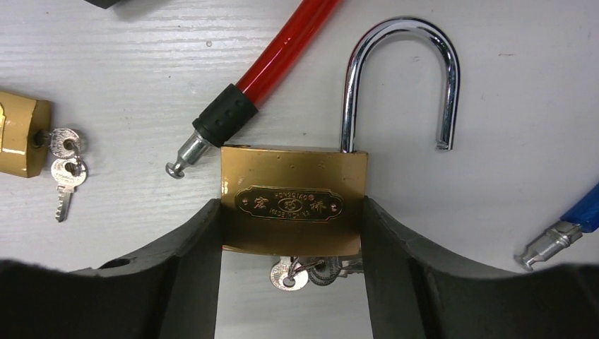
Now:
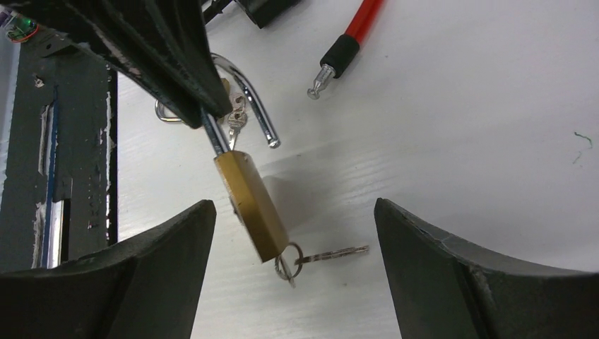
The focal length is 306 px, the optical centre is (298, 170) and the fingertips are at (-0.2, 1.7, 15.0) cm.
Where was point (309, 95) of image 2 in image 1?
[168, 173]
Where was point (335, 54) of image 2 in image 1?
[214, 128]
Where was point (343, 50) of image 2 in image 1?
[229, 121]
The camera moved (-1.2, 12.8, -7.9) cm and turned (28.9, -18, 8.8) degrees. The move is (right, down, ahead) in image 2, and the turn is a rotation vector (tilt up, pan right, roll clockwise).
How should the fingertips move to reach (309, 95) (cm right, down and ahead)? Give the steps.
Same point in image 1: (168, 173)
Lens distortion: small
Without the rotation = (168, 173) rotated by (-28.9, 18, -8.8) degrees = (276, 351)
Disparity in y = 351 - 95 = 256 px
Pixels from centre = 351 - 170 = 181 px
Depth = (focal length · move down - pixels from centre · move ahead) / disparity = (306 · 12.8 - 181 · (-7.9)) / 256 = (3916.8 - (-1429.9)) / 256 = 5346.7 / 256 = 20.9 cm
Right of the camera = (x - centre x) · depth / focal length = (309 - 298) · 20.9 / 306 = 0.8 cm
Down from the camera = (y - centre y) · depth / focal length = (95 - 170) · 20.9 / 306 = -5.1 cm
Offset = (right, down, depth) - fingertips = (0.8, -5.1, 20.9) - (-0.2, 1.7, 15.0) = (1.0, -6.8, 5.9) cm
Between the fingers? no
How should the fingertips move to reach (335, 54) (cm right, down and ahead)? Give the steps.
Same point in image 1: (214, 128)
Lens distortion: small
Without the rotation = (214, 128) rotated by (-28.9, 18, -8.8) degrees = (319, 294)
Disparity in y = 294 - 54 = 240 px
Pixels from centre = 294 - 170 = 124 px
Depth = (focal length · move down - pixels from centre · move ahead) / disparity = (306 · 12.8 - 124 · (-7.9)) / 240 = (3916.8 - (-979.6)) / 240 = 4896.4 / 240 = 20.4 cm
Right of the camera = (x - centre x) · depth / focal length = (335 - 298) · 20.4 / 306 = 2.5 cm
Down from the camera = (y - centre y) · depth / focal length = (54 - 170) · 20.4 / 306 = -7.7 cm
Offset = (right, down, depth) - fingertips = (2.5, -7.7, 20.4) - (-0.2, 1.7, 15.0) = (2.7, -9.4, 5.4) cm
Between the fingers? no
